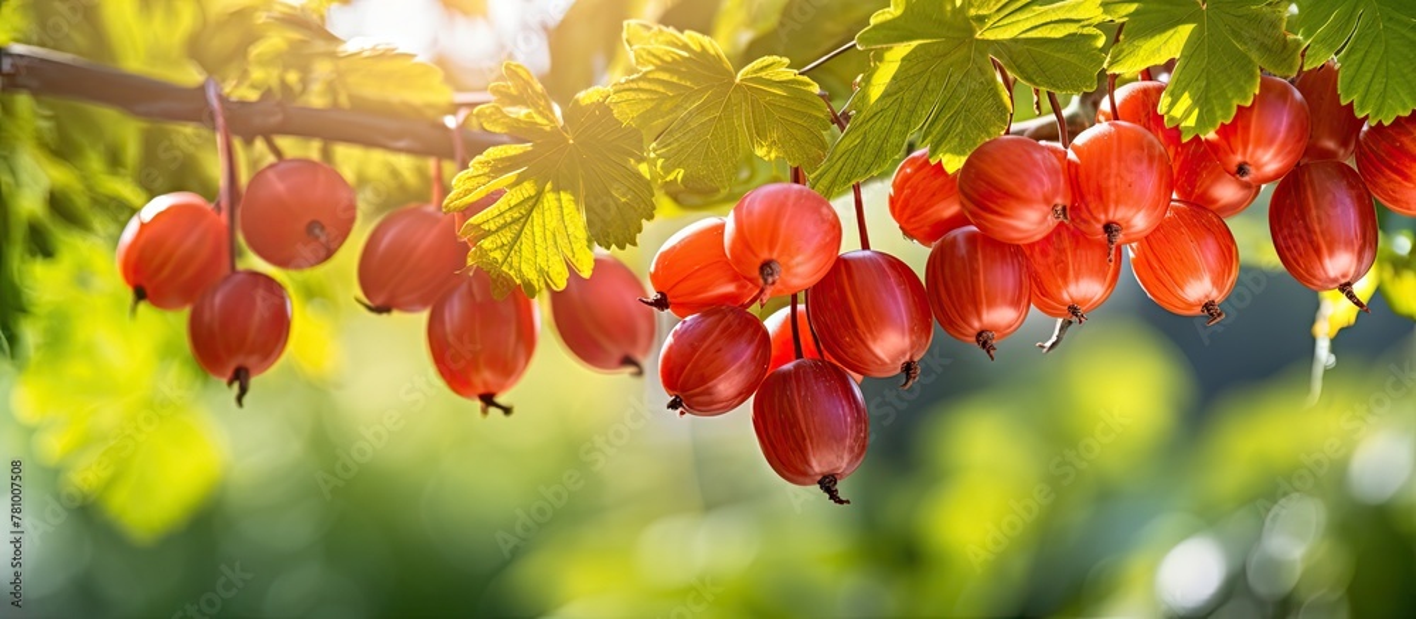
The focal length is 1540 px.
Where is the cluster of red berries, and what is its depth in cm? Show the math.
Location: (208, 272)
Endpoints: (135, 306), (341, 179)
Apparent span = sqrt((341 - 135)^2 + (306 - 179)^2) = 242 px
Actual span: about 4.3 cm
Distance from the camera = focal length * actual span / apparent span = 1540 * 4.3 / 242 = 27.4 cm
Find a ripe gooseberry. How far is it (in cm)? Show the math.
Location: (1324, 227)
Endpoints: (1309, 163), (1362, 309)
Apparent span = sqrt((1362 - 1309)^2 + (309 - 163)^2) = 155 px
Actual span: about 2.1 cm
Distance from the camera = focal length * actual span / apparent span = 1540 * 2.1 / 155 = 20.9 cm
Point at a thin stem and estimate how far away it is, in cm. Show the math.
Location: (224, 166)
Endpoints: (214, 80), (235, 269)
Apparent span = sqrt((235 - 214)^2 + (269 - 80)^2) = 190 px
Actual span: about 3.3 cm
Distance from the camera = focal length * actual span / apparent span = 1540 * 3.3 / 190 = 26.7 cm
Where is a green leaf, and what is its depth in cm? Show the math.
Location: (551, 184)
Endpoints: (523, 289), (585, 91)
Apparent span = sqrt((585 - 523)^2 + (289 - 91)^2) = 207 px
Actual span: about 2.9 cm
Distance from the camera = focal length * actual span / apparent span = 1540 * 2.9 / 207 = 21.6 cm
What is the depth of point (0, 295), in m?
0.33
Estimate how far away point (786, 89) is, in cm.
20.1
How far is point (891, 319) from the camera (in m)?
0.20
